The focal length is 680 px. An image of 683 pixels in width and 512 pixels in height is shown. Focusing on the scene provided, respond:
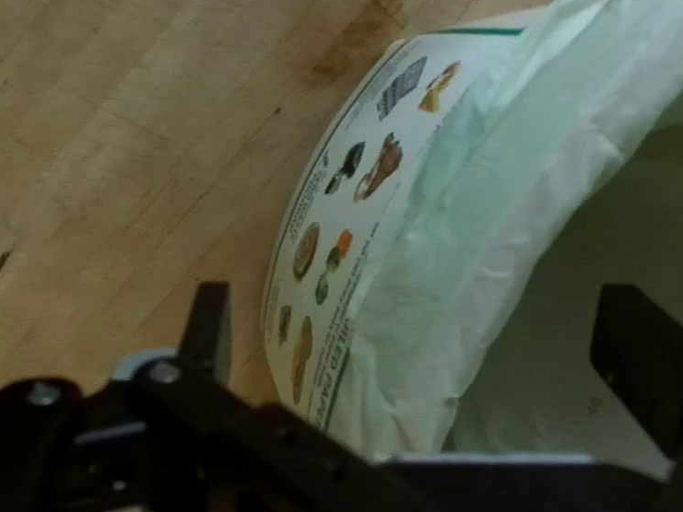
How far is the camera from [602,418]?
0.300 m

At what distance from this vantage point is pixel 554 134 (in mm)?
174

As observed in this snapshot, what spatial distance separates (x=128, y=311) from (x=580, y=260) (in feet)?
0.775

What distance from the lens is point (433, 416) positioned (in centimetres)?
18.7

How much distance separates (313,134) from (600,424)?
19.8 cm

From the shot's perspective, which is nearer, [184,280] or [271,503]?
[271,503]

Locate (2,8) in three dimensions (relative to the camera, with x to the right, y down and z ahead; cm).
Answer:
(-15.6, -11.4, 29.5)

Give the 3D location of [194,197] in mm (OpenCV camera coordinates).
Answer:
(-80, -32, 359)

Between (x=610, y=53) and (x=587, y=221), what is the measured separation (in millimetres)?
166

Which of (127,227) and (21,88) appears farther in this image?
(127,227)

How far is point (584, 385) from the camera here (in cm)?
30.9

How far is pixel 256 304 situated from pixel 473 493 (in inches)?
12.27

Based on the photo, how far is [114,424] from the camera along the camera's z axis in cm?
10.9

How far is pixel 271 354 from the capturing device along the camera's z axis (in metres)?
0.350

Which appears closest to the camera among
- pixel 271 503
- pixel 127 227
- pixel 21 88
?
pixel 271 503

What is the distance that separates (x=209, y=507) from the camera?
0.097 meters

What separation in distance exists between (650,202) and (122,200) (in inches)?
9.89

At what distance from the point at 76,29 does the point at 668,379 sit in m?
0.287

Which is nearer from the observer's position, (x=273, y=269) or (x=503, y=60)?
(x=503, y=60)

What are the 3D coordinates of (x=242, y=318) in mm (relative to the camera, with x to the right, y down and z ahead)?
(-59, 37, 397)

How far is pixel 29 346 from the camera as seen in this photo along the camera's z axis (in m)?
0.358

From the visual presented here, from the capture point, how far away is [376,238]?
0.800 ft

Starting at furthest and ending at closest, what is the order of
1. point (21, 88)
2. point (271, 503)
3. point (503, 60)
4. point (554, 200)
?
point (21, 88)
point (503, 60)
point (554, 200)
point (271, 503)
